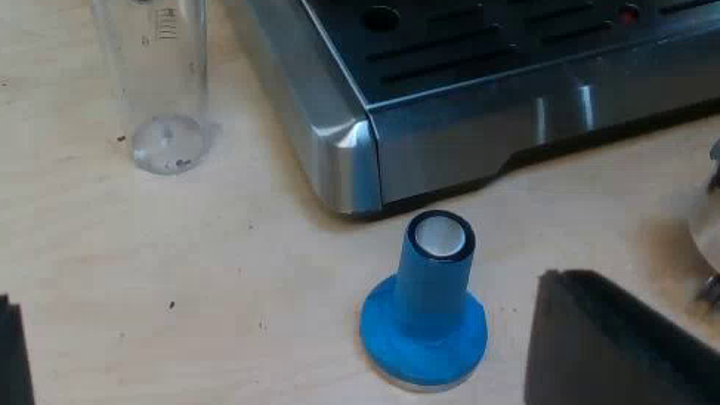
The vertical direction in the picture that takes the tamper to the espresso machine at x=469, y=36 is up.
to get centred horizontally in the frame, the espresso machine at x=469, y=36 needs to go left.
